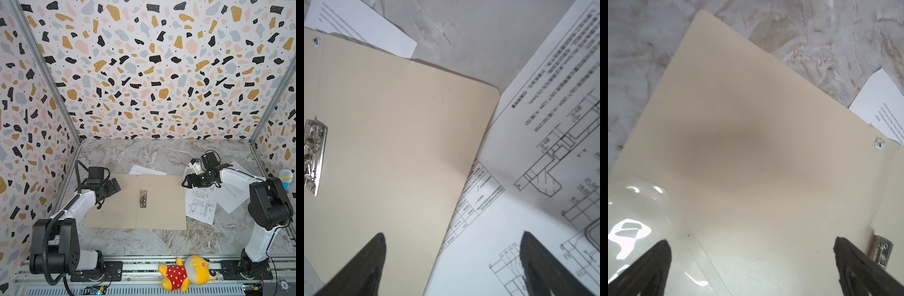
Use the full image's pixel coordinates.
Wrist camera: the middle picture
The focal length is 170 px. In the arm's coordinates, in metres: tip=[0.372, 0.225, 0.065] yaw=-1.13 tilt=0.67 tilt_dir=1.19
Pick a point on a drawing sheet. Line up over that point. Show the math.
Drawing sheet: pixel (579, 154)
Spot straight below the gripper: (478, 213)
Error right in the image ≈ 0.066 m
Error up in the image ≈ 0.045 m
Image right, in the arm's axes = (cos(yaw), sin(yaw)) = (cos(-1.13), sin(-1.13)) = (0.427, -0.904)
Image up, in the arm's axes = (-sin(yaw), cos(yaw)) = (0.904, 0.427)
Move = error right × image right + error up × image up = 0.066 × (0.427, -0.904) + 0.045 × (0.904, 0.427) = (0.069, -0.040) m
Target = tip + move = (0.372, 0.225) + (0.069, -0.040) = (0.441, 0.185) m
Length of the move = √(0.069² + (-0.040)²) = 0.080 m
Lined up to begin with (within 0.02 m)? 0.080 ≥ 0.02, so no
